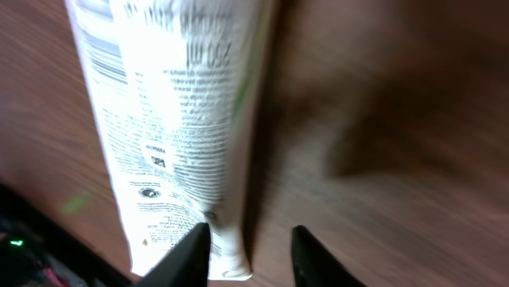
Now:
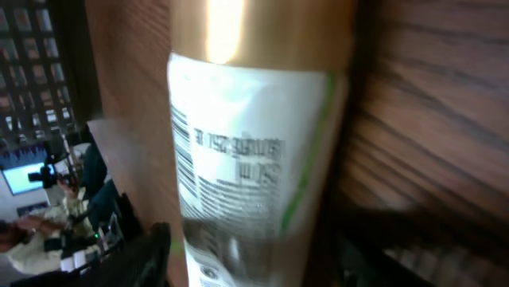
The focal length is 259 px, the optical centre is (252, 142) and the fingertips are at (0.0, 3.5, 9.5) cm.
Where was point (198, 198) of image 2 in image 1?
[135, 103]
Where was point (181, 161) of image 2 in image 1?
[102, 59]
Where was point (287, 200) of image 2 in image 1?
[238, 86]
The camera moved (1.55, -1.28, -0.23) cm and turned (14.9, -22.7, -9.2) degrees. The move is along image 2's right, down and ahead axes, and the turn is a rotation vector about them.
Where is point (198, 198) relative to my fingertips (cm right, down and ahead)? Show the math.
Match in image 1: (135, 103)
Lens distortion: small
Without the rotation = (135, 103) rotated by (-14.9, 22.7, 9.2) degrees = (247, 163)
Disparity in x = 247 - 198 = 49 px
Pixels from centre = 247 - 252 = -5 px
Depth = (focal length · move right - pixels from centre · move ahead) / disparity = (259 · 1.55 - (-5) · (-0.23)) / 49 = (401.45 - 1.15) / 49 = 400.3 / 49 = 8.2 cm
Right of the camera = (x - centre x) · depth / focal length = (198 - 252) · 8.2 / 259 = -1.7 cm
Down from the camera = (y - centre y) · depth / focal length = (198 - 142) · 8.2 / 259 = 1.8 cm
Offset = (right, down, depth) - fingertips = (-1.7, 1.8, 8.2) - (0.0, 3.5, 9.5) = (-1.7, -1.7, -1.3) cm
Between the fingers? no
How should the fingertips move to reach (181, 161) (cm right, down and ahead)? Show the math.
Match in image 1: (102, 59)
Lens distortion: small
Without the rotation = (102, 59) rotated by (-14.9, 22.7, 9.2) degrees = (230, 123)
Disparity in x = 230 - 181 = 49 px
Pixels from centre = 230 - 252 = -22 px
Depth = (focal length · move right - pixels from centre · move ahead) / disparity = (259 · 1.55 - (-22) · (-0.23)) / 49 = (401.45 - 5.06) / 49 = 396.39 / 49 = 8.1 cm
Right of the camera = (x - centre x) · depth / focal length = (181 - 252) · 8.1 / 259 = -2.2 cm
Down from the camera = (y - centre y) · depth / focal length = (161 - 142) · 8.1 / 259 = 0.6 cm
Offset = (right, down, depth) - fingertips = (-2.2, 0.6, 8.1) - (0.0, 3.5, 9.5) = (-2.2, -2.9, -1.4) cm
Between the fingers? no
